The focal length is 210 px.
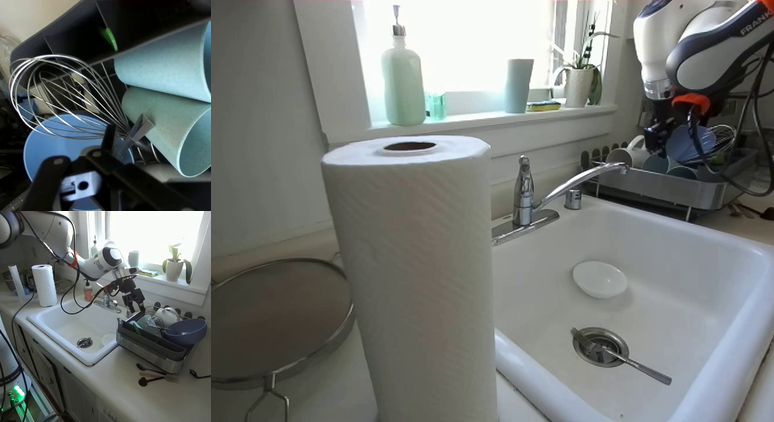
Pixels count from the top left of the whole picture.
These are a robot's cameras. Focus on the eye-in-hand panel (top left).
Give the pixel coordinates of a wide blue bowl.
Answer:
(63, 144)

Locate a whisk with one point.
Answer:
(63, 97)

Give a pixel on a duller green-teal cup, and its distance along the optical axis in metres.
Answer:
(162, 117), 0.226 metres

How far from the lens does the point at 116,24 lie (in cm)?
20.4

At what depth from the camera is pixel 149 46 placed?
8.44 inches

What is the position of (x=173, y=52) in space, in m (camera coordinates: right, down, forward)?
(0.061, -0.047, 0.186)

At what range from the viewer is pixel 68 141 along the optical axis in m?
0.395

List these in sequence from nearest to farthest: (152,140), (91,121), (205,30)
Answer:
(205,30) < (152,140) < (91,121)

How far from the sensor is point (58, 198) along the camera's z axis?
0.089m

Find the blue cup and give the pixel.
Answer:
(168,63)

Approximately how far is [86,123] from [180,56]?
0.578ft

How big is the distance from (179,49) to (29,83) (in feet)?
0.742

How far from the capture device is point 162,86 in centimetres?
22.1

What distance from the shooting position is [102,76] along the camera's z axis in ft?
1.249

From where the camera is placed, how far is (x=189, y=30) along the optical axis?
0.171 meters

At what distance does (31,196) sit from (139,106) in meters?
0.193

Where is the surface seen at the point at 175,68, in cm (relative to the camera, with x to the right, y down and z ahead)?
(6.3, -3.4, 18.8)

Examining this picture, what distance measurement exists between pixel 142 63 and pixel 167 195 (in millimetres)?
171

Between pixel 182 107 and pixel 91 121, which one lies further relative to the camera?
pixel 91 121

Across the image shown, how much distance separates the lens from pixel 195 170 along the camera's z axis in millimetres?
237

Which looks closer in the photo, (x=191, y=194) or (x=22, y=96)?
(x=191, y=194)
